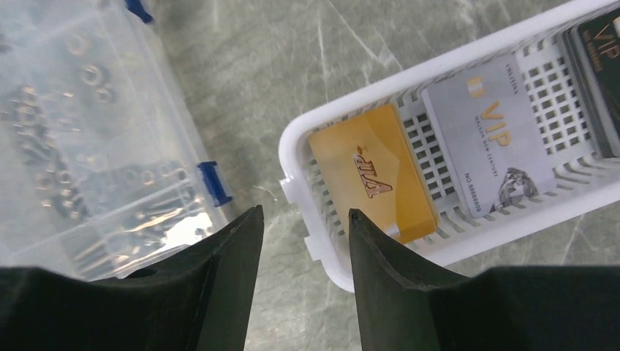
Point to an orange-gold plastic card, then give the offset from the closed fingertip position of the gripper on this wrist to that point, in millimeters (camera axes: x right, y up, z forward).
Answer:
[373, 172], offset (41, 20, 48)

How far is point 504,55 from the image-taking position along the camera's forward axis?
0.605 ft

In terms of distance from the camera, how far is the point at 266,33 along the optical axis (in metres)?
0.209

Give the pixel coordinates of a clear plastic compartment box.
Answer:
(88, 146)

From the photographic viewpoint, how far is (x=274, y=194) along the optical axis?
0.712 feet

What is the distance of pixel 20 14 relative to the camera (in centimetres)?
20.2

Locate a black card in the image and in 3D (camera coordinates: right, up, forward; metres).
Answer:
(602, 80), at (0.172, 0.056, 0.188)

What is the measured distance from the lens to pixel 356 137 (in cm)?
19.7

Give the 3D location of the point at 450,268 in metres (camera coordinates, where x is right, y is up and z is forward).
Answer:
(0.094, -0.066, 0.219)

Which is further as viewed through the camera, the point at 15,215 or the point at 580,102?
the point at 15,215

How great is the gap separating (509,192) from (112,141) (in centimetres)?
25.8

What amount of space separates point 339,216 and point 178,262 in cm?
13.0

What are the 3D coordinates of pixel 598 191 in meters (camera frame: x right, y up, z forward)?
(0.158, -0.010, 0.176)

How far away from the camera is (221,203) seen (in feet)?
0.589

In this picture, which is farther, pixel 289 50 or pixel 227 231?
pixel 289 50

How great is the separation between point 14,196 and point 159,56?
0.144m

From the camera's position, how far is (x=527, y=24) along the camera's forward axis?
170 mm

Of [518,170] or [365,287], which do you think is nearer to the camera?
[365,287]

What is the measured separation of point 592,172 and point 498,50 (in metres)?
0.100

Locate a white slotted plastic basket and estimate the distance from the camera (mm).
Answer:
(439, 66), 174 mm

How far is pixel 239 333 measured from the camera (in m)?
0.106

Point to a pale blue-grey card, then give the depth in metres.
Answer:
(490, 150), 0.190 metres
